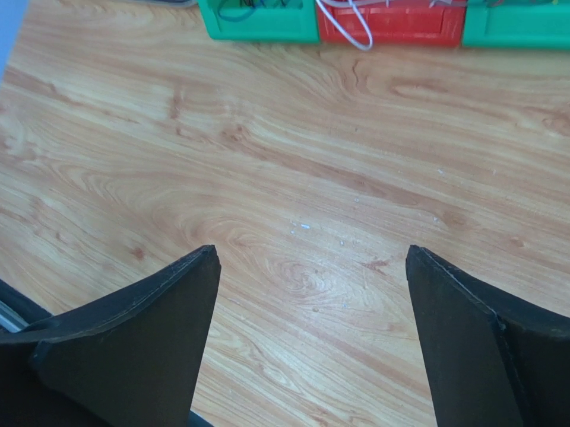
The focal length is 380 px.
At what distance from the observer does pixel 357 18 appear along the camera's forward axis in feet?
1.017

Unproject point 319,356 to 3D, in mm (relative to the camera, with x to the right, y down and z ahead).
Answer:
(31, 126, 336)

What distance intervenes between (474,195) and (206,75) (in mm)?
302

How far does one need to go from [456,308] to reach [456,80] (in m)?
0.279

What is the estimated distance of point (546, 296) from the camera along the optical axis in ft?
0.883

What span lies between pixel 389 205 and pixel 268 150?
5.18 inches

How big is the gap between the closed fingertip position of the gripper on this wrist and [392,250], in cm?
19.0

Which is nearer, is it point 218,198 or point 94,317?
point 94,317

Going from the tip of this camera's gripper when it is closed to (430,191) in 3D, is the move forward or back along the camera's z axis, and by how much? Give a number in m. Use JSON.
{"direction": "forward", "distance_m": 0.163}

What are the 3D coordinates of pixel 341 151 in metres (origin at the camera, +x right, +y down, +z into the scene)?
(0.053, -0.057, 0.349)

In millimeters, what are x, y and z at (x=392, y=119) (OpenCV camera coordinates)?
(96, -84, 333)

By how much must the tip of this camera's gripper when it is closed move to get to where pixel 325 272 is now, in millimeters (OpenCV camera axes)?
(26, 36, 193)

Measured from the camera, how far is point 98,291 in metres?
0.452

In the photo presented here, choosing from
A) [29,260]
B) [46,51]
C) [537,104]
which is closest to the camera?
[537,104]

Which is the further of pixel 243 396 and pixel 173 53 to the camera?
pixel 173 53

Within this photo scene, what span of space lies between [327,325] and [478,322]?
26.7 cm

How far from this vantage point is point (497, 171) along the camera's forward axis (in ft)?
0.960

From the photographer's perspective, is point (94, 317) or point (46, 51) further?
point (46, 51)

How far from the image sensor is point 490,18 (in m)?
0.266

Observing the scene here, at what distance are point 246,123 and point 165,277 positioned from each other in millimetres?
304

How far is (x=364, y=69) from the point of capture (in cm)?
34.9

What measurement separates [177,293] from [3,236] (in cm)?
54.4

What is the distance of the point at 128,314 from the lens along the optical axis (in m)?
0.085

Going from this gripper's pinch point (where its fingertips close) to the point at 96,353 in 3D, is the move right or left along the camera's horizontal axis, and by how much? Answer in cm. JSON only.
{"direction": "left", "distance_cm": 4.4}

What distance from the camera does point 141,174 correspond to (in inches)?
17.52

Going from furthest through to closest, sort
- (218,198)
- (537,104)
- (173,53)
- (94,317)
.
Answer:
(173,53) → (218,198) → (537,104) → (94,317)

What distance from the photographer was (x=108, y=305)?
9.2 centimetres
